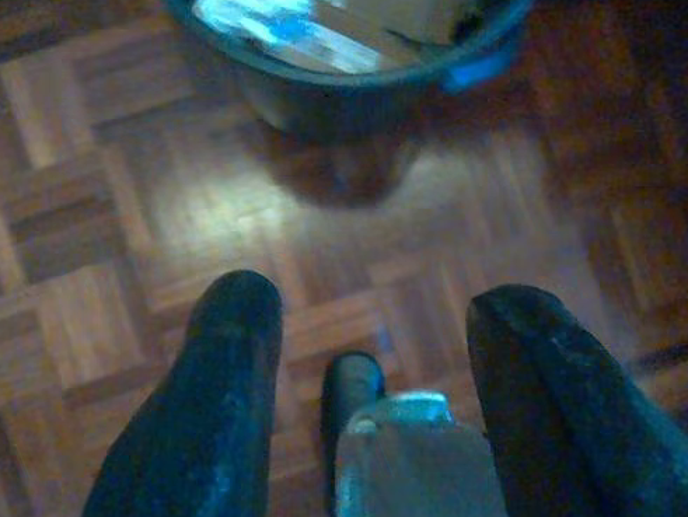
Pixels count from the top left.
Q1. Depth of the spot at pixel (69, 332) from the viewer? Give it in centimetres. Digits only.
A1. 63.2

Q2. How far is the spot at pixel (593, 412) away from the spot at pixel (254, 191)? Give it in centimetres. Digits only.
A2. 60.3

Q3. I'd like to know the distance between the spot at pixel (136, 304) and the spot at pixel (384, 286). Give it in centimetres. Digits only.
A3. 28.1

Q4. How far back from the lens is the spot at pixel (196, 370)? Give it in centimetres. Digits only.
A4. 6.8

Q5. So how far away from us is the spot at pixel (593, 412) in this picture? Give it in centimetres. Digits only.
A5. 6.4

